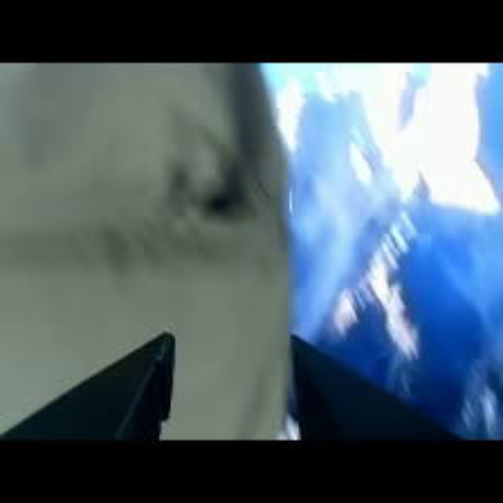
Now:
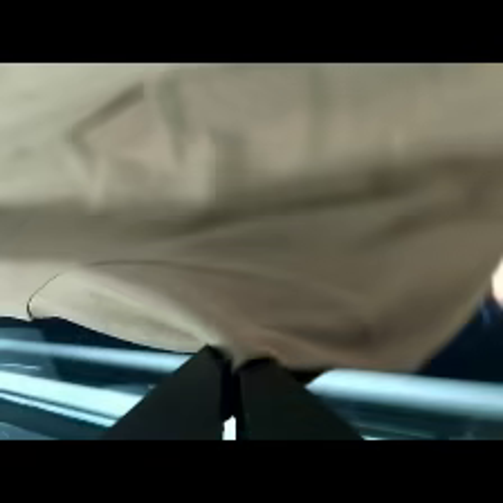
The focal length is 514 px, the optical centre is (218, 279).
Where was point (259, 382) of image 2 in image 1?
on the gripper
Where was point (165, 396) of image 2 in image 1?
on the gripper
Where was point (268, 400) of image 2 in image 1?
on the gripper
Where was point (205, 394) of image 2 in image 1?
on the gripper
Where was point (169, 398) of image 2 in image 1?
on the gripper
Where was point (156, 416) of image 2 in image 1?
on the gripper
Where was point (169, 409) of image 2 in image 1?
on the gripper
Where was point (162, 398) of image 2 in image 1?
on the gripper
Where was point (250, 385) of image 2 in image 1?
on the gripper
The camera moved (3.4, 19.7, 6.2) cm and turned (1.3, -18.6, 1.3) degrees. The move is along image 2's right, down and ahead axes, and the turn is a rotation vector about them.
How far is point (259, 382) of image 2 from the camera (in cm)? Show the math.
Match in image 1: it moves with the camera, so can't triangulate
Depth by eye: about 12.3 cm
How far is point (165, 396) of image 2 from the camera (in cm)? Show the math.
Match in image 1: it moves with the camera, so can't triangulate
Depth by eye: about 11.6 cm
